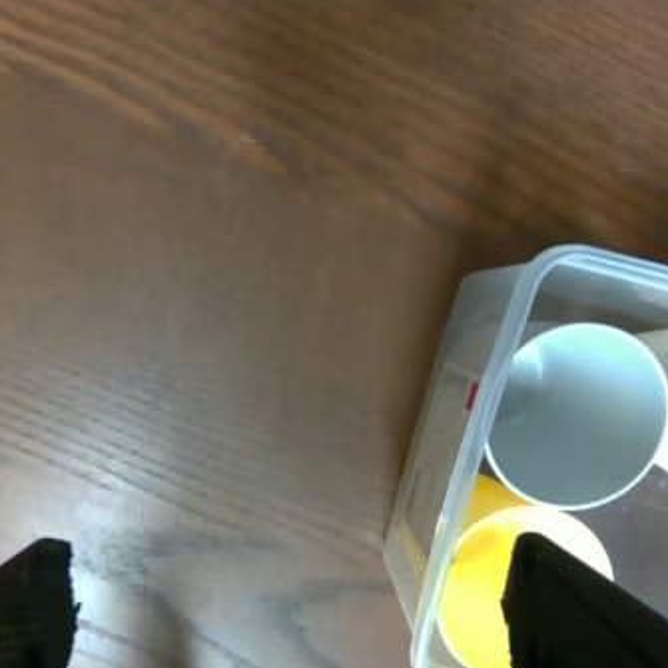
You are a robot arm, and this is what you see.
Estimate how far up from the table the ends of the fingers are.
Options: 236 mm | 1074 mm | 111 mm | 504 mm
236 mm
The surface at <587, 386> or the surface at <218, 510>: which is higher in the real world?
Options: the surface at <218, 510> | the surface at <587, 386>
the surface at <587, 386>
